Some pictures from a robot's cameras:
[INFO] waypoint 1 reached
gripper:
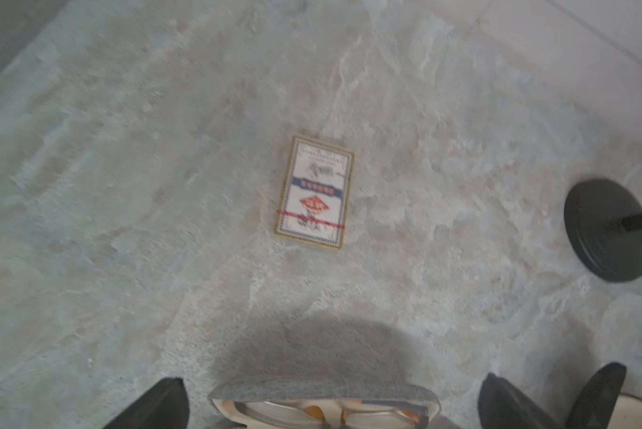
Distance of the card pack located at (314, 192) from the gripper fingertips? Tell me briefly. Looks like 0.188 m.
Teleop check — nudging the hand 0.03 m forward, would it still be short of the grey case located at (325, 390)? Yes
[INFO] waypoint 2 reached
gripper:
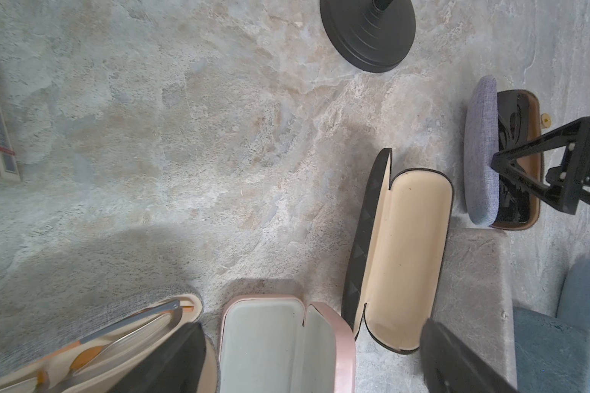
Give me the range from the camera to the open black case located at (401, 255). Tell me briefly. 0.257 m.
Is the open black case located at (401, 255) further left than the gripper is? No
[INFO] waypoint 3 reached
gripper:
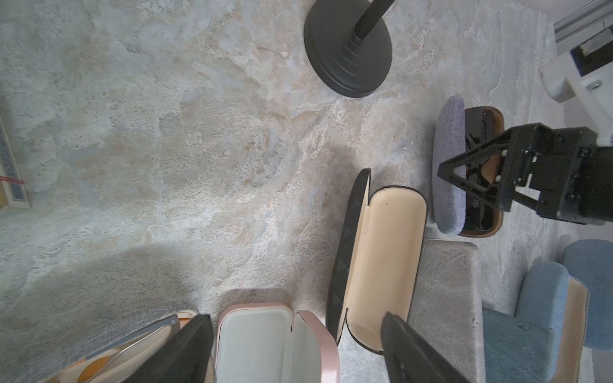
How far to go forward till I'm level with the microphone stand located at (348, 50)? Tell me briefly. Something like 0.221 m.
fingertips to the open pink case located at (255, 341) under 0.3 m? Yes
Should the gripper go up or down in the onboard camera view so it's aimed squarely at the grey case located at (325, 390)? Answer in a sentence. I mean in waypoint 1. Shift down.
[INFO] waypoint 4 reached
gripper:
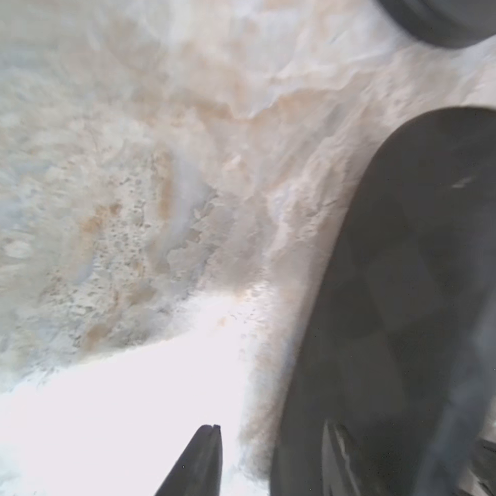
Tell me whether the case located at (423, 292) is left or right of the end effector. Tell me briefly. Right.
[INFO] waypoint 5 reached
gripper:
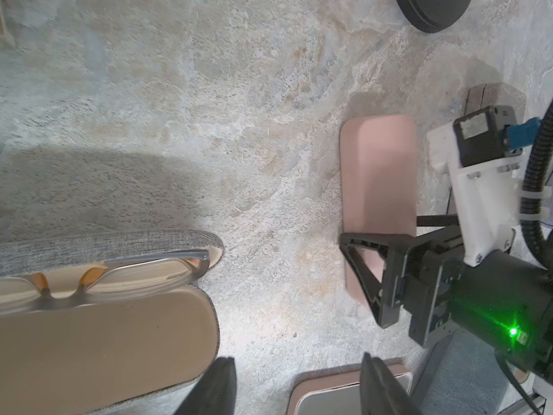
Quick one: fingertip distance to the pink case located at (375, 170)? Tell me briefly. About 0.174 m from the pink case located at (375, 170).
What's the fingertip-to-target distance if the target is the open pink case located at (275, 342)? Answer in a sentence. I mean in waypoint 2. It measures 0.139 m.
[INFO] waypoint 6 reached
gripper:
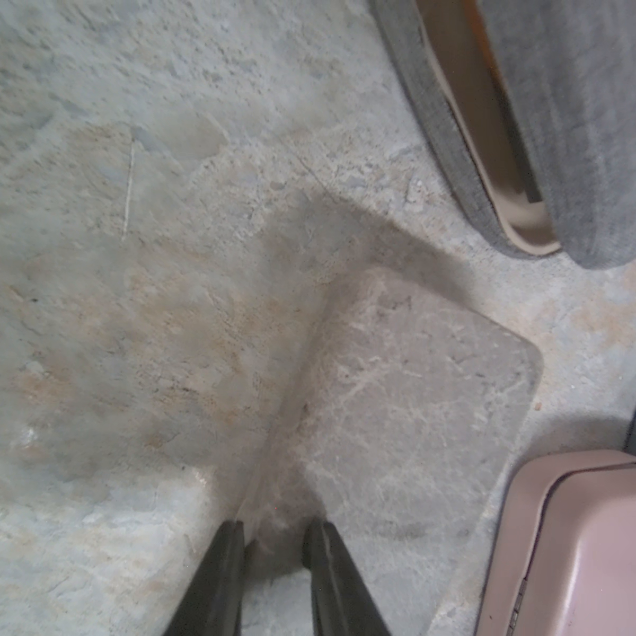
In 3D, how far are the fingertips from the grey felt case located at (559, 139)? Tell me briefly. Around 0.108 m to the grey felt case located at (559, 139).
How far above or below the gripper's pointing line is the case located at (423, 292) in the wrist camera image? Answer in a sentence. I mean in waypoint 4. Jog 0.031 m up.
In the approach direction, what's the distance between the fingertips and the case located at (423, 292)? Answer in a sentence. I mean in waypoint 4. I'd say 0.021 m.
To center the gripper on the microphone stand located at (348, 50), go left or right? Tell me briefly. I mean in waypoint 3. Right for the microphone stand located at (348, 50).
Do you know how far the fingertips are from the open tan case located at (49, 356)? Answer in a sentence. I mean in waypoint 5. I'd put it at 0.151 m.
